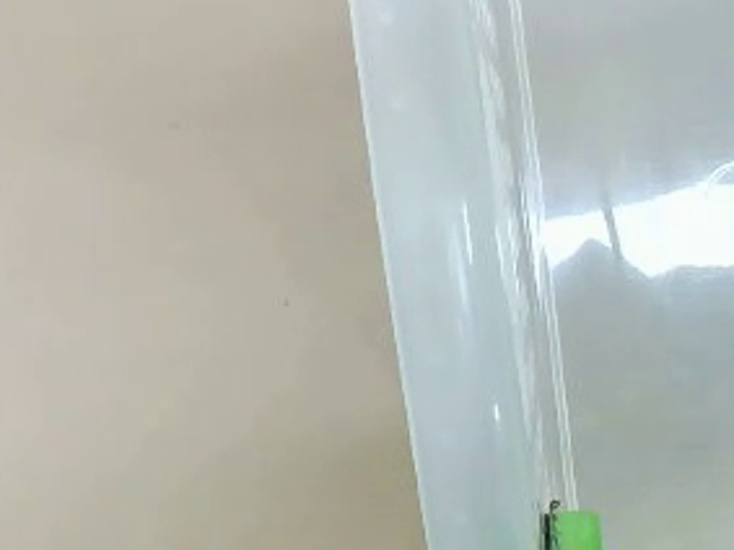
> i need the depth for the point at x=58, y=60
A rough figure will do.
The point at x=58, y=60 sits 24 centimeters from the camera.
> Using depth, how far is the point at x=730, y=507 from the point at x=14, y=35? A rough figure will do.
A string stretched from the point at x=730, y=507 to the point at x=14, y=35 would measure 22 centimeters.
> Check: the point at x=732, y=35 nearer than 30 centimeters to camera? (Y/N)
Y.
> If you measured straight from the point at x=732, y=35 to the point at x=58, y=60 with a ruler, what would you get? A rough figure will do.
The distance from the point at x=732, y=35 to the point at x=58, y=60 is 17 centimeters.
